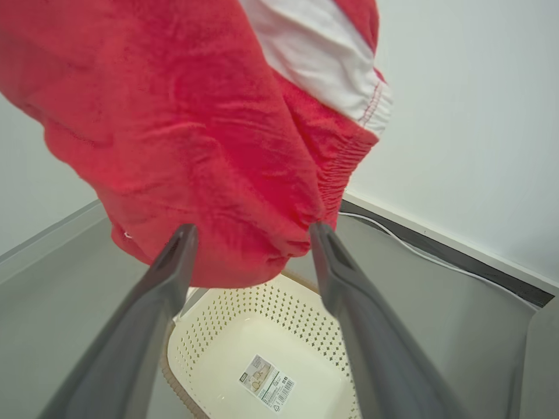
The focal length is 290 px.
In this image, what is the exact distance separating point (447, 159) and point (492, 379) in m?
0.376

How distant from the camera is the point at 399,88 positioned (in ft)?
1.727

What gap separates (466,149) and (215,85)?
1.753 ft

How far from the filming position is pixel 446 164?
0.542 metres

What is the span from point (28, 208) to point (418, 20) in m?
0.733

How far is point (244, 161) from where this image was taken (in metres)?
0.113

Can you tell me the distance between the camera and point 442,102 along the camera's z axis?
0.500 m

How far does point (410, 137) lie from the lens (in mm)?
557

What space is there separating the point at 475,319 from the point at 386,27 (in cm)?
55.9

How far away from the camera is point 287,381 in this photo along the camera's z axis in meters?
0.457

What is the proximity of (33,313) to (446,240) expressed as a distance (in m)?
0.766

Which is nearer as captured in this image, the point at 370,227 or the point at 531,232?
the point at 531,232

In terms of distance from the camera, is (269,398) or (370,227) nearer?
(269,398)

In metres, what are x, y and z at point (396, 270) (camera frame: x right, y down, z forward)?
(0.254, 0.135, 0.662)

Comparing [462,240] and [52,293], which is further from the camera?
[462,240]

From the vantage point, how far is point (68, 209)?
518mm

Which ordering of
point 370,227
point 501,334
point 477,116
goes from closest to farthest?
point 477,116 → point 501,334 → point 370,227

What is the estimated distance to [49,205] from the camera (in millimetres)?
491

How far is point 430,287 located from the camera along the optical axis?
0.636 metres

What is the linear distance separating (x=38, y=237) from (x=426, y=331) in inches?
29.62

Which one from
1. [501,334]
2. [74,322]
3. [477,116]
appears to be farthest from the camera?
[501,334]

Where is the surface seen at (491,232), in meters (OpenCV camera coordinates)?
(0.375, 0.041, 0.548)

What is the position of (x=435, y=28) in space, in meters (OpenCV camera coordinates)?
(0.238, -0.276, 0.456)
